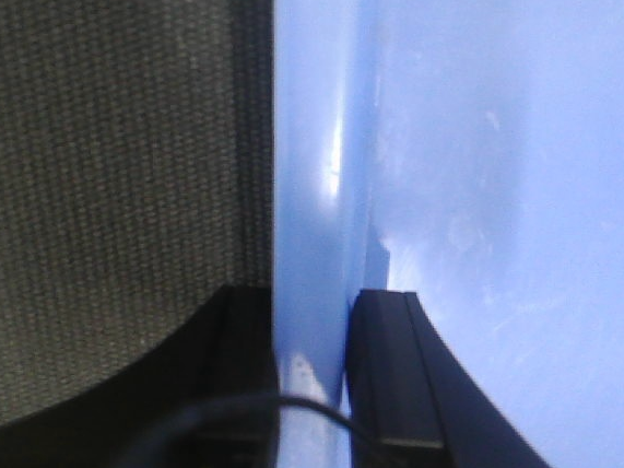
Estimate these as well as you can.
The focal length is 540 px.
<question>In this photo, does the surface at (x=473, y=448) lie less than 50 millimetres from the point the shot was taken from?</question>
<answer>no</answer>
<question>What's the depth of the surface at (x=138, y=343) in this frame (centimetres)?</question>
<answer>14.5 centimetres</answer>
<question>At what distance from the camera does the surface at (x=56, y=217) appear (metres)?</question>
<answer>0.134 metres</answer>
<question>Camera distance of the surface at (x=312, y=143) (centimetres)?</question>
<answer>9.2 centimetres</answer>
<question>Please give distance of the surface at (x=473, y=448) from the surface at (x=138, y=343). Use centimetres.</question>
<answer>10.2 centimetres</answer>
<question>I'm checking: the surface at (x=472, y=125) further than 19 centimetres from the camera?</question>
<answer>no</answer>
